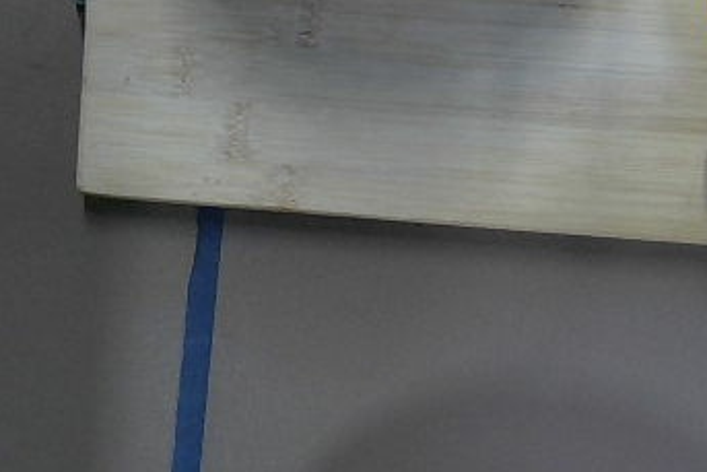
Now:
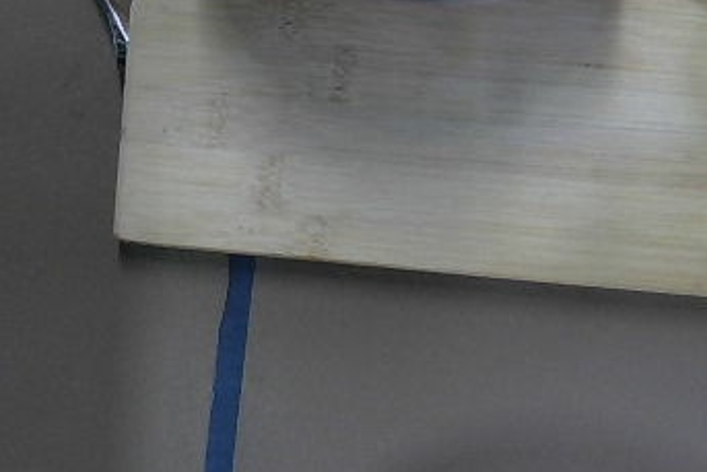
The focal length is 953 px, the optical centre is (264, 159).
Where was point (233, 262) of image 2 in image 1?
[202, 215]
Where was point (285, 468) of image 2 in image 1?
[258, 426]
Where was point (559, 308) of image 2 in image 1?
[537, 257]
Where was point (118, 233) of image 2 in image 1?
[81, 186]
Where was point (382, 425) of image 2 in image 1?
[356, 380]
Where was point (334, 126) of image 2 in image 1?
[303, 72]
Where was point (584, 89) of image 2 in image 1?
[560, 30]
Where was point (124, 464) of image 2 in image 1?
[93, 424]
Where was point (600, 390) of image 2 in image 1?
[580, 340]
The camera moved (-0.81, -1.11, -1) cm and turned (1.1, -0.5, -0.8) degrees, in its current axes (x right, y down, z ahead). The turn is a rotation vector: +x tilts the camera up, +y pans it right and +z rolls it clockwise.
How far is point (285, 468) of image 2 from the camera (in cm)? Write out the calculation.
Same point in image 1: (258, 426)
Lens distortion: small
Corrected for the turn = (258, 426) rotated by (-1.1, 0.5, 0.8) degrees = (262, 446)
Shift in x = 262 − 285 = -23 px
Pixels from centre = 262 − 264 = -2 px
Depth = (focal length × move right − pixels from centre × move ahead) ÷ shift = (953 × (-0.81) − (-2) × (-1)) ÷ (-23) = (-771.93 − 2) ÷ (-23) = -773.93 ÷ (-23) = 33.6 cm
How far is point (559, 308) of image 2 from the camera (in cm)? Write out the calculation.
Same point in image 1: (537, 257)
Lens distortion: small
Corrected for the turn = (537, 257) rotated by (-1.1, 0.5, 0.8) degrees = (545, 280)
Shift in y = 280 − 308 = -28 px
Pixels from centre = 280 − 159 = 121 px
Depth = (focal length × move down − pixels from centre × move ahead) ÷ shift = (953 × (-1.11) − 121 × (-1)) ÷ (-28) = (-1057.83 − (-121)) ÷ (-28) = -936.83 ÷ (-28) = 33.5 cm
